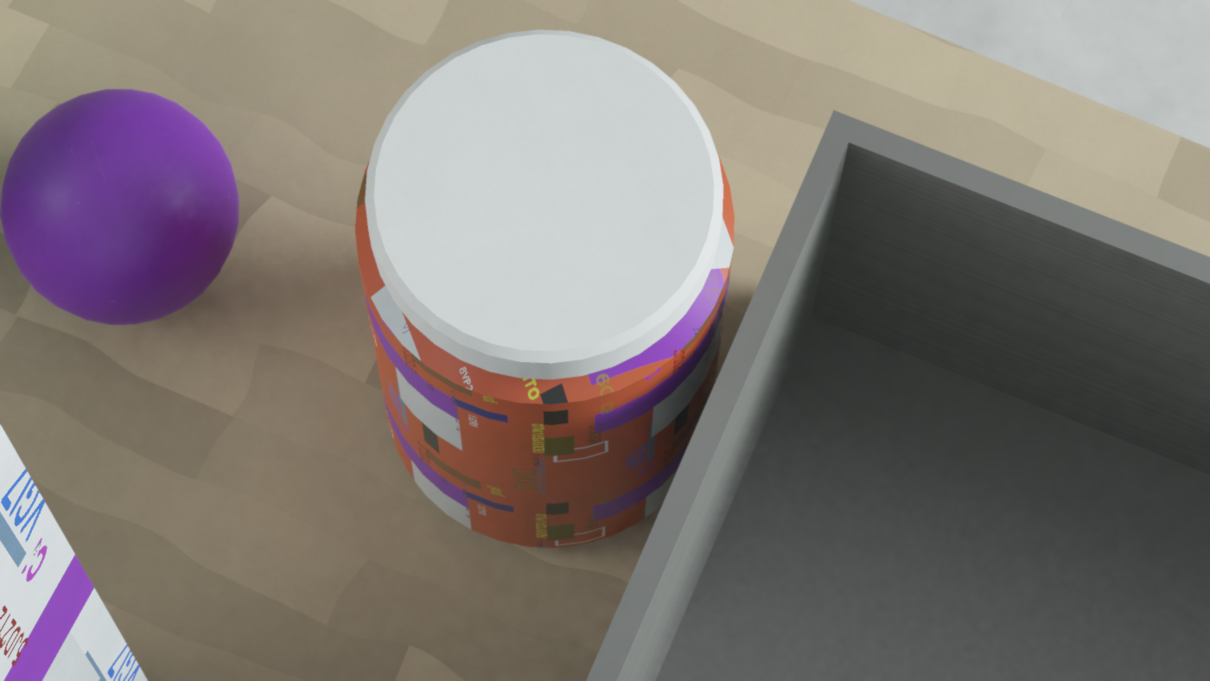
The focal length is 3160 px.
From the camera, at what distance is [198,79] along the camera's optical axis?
2.753 ft

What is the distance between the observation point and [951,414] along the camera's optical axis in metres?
0.81

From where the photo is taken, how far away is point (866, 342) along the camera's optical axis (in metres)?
0.81

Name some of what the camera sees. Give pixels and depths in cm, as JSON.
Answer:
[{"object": "jar", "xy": [544, 283], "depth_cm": 66.8}]

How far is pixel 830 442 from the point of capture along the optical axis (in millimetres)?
805

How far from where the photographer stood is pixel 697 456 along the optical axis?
2.236ft

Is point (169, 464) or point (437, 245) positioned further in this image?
point (169, 464)

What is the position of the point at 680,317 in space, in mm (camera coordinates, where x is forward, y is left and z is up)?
(679, -16, 5)

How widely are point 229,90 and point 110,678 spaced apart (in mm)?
218

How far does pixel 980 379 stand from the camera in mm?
809

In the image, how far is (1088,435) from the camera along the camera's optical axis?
0.81 m

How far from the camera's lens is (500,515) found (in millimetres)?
770

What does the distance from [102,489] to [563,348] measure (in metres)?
0.19

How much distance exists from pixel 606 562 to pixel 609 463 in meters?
0.07

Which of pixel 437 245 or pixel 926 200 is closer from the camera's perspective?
pixel 437 245

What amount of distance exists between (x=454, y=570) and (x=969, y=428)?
136 mm

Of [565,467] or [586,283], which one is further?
[565,467]

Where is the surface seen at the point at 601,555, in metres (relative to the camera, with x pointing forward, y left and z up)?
(0.798, 0.001, -0.054)
